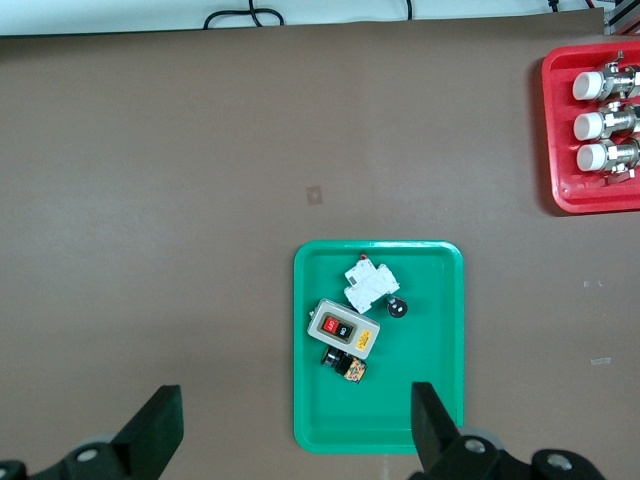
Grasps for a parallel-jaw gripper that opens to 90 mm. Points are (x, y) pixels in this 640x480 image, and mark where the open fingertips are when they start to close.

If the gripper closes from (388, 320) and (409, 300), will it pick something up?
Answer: Yes

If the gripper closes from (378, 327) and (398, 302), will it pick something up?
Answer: No

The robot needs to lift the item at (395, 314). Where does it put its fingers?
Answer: [[383, 317], [404, 293]]

